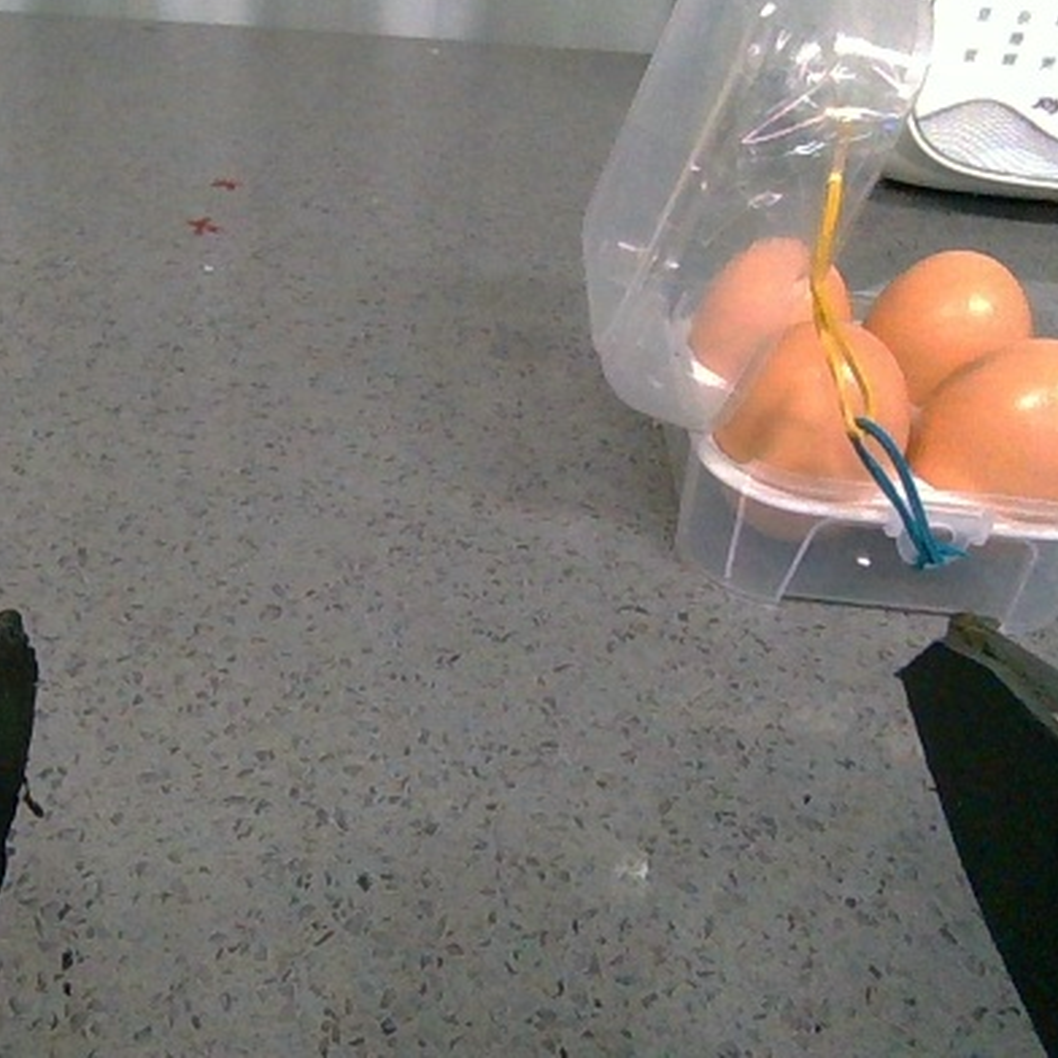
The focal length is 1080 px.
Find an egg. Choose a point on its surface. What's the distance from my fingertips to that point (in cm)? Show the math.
Where the fingertips would meet: at (470, 653), depth ≈ 10.2 cm
Egg: at (1035, 422), depth ≈ 23.5 cm
Forward = object depth - fingertip depth = 23.5 - 10.2 = 13.3 cm
Right of the fingertips ≈ 13.6 cm
Down from the fingertips ≈ -2.2 cm
Total distance = sqrt(forward^2 + right^2 + down^2) = sqrt(13.3^2 + 13.6^2 + (-2.2)^2) = 19.1 cm
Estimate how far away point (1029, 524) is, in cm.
23.8
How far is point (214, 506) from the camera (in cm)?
28.0
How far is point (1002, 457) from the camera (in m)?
0.238
